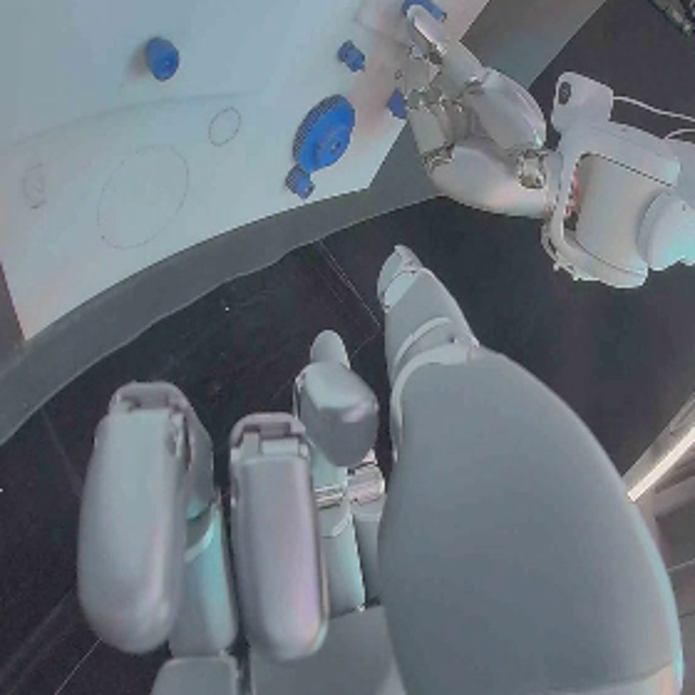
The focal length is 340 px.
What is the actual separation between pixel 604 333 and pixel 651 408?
0.319 m

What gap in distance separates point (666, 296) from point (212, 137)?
1.279m

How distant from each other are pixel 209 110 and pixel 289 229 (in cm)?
20.2

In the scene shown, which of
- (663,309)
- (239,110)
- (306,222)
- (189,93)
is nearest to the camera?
(189,93)

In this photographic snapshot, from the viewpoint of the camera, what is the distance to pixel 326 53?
0.728ft

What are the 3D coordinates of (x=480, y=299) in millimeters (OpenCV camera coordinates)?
(416, -131, 1010)

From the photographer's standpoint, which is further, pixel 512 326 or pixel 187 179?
pixel 512 326

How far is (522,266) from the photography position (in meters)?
0.949

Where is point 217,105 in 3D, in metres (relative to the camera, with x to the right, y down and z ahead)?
(-0.086, -0.122, 0.191)

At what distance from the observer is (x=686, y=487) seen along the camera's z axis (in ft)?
5.595

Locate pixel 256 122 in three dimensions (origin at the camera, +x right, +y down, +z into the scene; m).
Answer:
(-0.071, -0.132, 0.230)

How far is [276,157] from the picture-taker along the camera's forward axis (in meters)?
0.277

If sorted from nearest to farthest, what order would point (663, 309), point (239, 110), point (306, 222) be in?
point (239, 110) < point (306, 222) < point (663, 309)

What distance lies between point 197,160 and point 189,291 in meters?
0.131

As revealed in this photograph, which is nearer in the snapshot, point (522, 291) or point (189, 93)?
point (189, 93)

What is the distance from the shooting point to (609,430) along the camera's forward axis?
36.71 inches

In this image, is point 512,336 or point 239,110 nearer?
point 239,110

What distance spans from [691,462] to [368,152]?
323.3 centimetres

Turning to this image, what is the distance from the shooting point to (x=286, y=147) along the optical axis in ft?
0.908

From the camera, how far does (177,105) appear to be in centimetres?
16.9

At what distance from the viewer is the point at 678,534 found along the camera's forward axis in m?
1.665

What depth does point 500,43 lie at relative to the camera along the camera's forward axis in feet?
1.195

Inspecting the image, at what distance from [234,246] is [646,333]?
1218 millimetres
